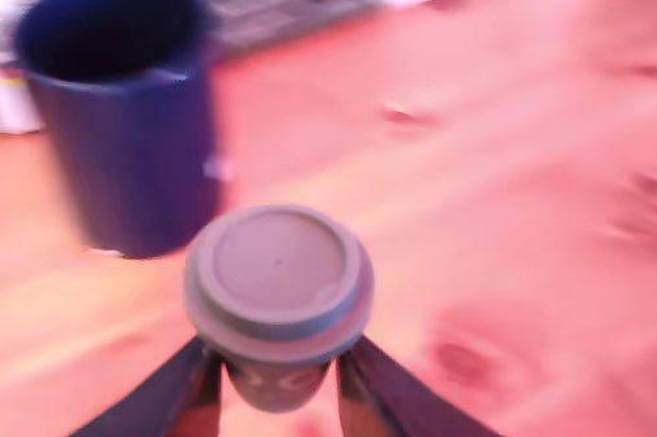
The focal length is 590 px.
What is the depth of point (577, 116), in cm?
32.9
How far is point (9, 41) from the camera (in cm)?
22.8
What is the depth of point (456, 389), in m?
0.23
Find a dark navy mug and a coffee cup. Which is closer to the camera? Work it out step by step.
Dark navy mug: pixel (112, 48), depth ≈ 27.2 cm
Coffee cup: pixel (278, 279), depth ≈ 10.6 cm
Compare the depths: 10.6 < 27.2
Closer: coffee cup
